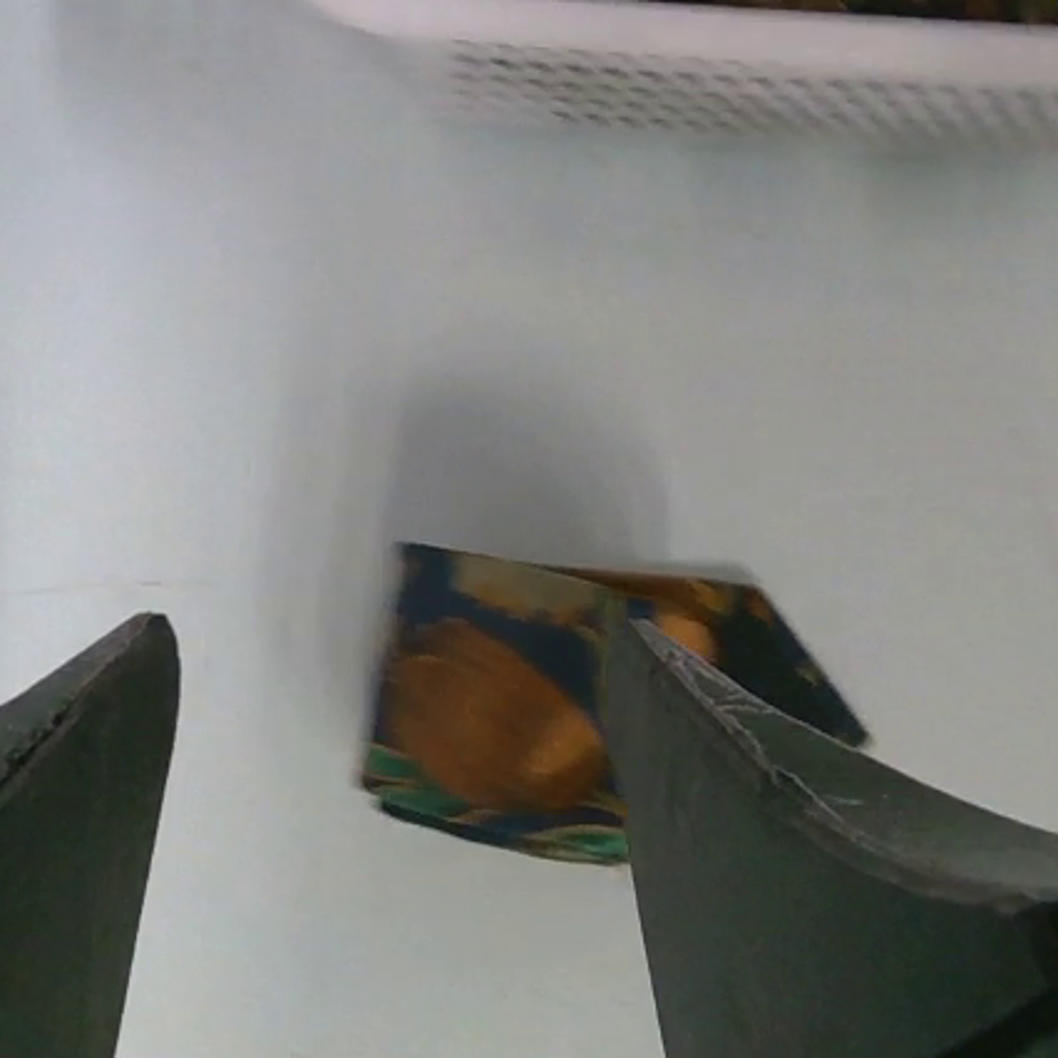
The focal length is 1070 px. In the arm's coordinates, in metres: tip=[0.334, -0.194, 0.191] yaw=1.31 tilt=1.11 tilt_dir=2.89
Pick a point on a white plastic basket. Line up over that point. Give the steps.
White plastic basket: at (920, 68)
Going straight down, the gripper lands at: (395, 701)
Offset right in the picture ≈ 0.127 m
Offset up in the picture ≈ 0.146 m
Picture right, in the arm's axes = (cos(yaw), sin(yaw)) = (cos(1.31), sin(1.31)) = (0.258, 0.966)
Picture up, in the arm's axes = (-sin(yaw), cos(yaw)) = (-0.966, 0.258)
Move = offset right × picture right + offset up × picture up = 0.127 × (0.258, 0.966) + 0.146 × (-0.966, 0.258) = (-0.108, 0.160) m
Goal = tip + move = (0.334, -0.194) + (-0.108, 0.160) = (0.226, -0.034) m
Length of the move = √((-0.108)² + 0.160²) = 0.193 m
Lined up before the move (within 0.02 m)? 0.193 ≥ 0.02, so no
